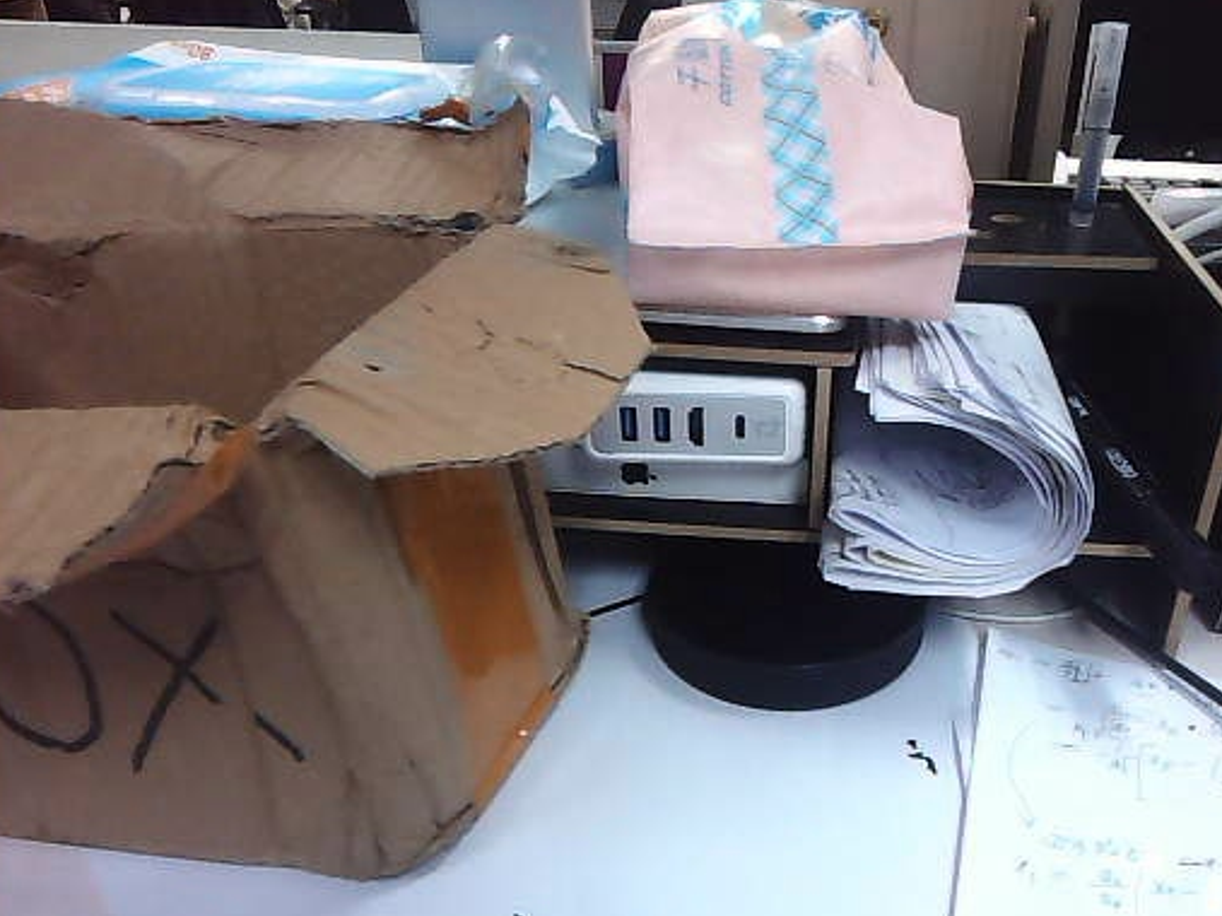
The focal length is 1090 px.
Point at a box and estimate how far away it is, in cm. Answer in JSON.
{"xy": [275, 632], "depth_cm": 24.8}
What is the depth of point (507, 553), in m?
0.30
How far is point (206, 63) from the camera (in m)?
0.41
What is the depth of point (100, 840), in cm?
30.0
